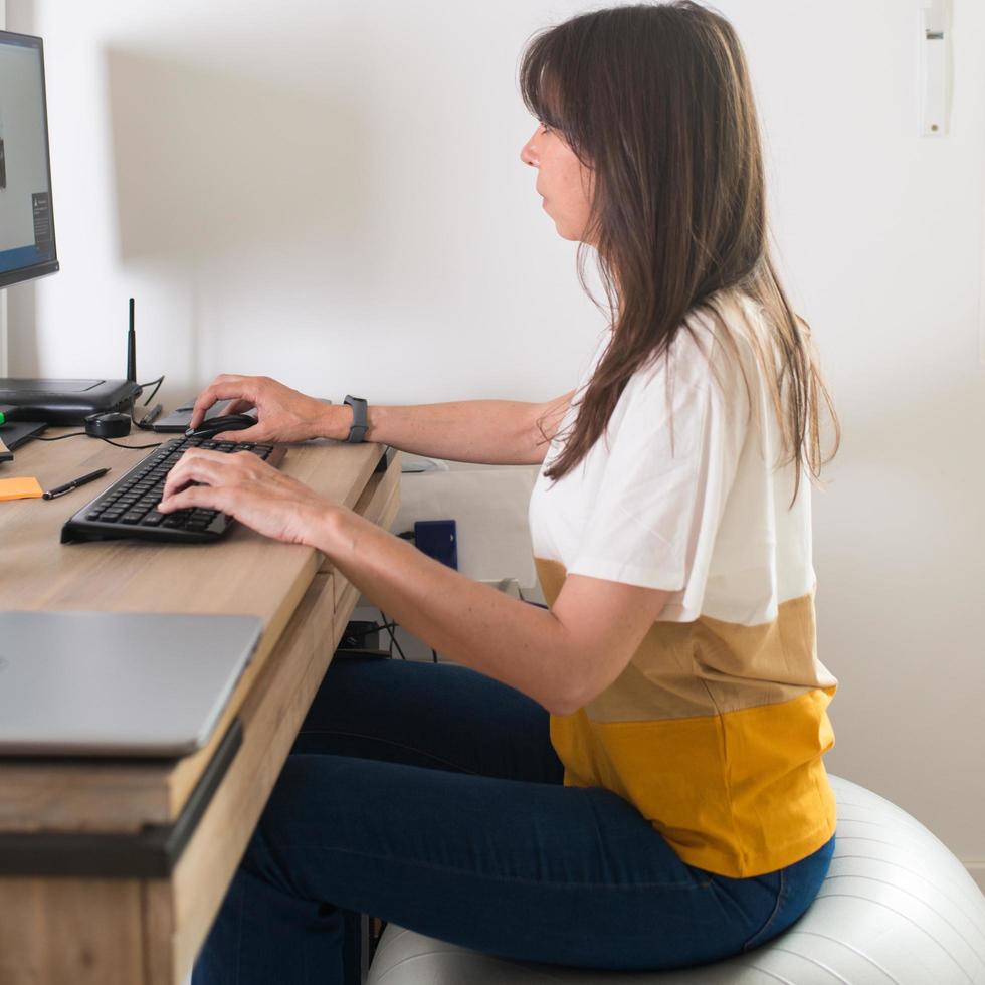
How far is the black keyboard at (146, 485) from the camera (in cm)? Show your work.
Edges: (61, 541), (282, 451)
Real size ≈ 21.6 cm
Apparent size = √((282 - 61)² + (541 - 451)²) = 239 px
Focal length ≈ 1170 px
Distance = focal length · real size / apparent size = 1170 · 21.6 / 239 = 105.7 cm
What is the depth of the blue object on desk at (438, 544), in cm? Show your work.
Edges: (451, 519), (451, 568)
Real size ≈ 7.7 cm
Apparent size = 568 - 519 = 49 px
Distance = focal length · real size / apparent size = 1170 · 7.7 / 49 = 183.9 cm
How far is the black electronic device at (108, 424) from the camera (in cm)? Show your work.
Edges: (85, 428), (131, 424)
Real size ≈ 6.2 cm
Apparent size = √((131 - 85)² + (428 - 424)²) = 46 px
Distance = focal length · real size / apparent size = 1170 · 6.2 / 46 = 157.7 cm
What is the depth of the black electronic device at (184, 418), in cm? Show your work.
Edges: (156, 432), (224, 402)
Real size ≈ 10.2 cm
Apparent size = √((224 - 156)² + (432 - 402)²) = 74 px
Distance = focal length · real size / apparent size = 1170 · 10.2 / 74 = 161.3 cm
